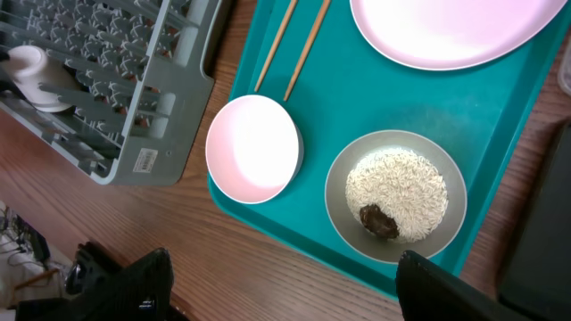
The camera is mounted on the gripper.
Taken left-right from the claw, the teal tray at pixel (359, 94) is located 0.082m right.
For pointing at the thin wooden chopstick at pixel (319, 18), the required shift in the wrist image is up.
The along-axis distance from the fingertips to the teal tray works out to 0.244m.
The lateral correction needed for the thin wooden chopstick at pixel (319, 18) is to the right.
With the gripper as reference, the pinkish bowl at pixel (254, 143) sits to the left.
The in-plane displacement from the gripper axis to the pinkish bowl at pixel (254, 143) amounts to 0.037m left and 0.060m down.
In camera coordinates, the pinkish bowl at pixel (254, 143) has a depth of 0.359m.
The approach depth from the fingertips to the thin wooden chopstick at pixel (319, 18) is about 0.298m.
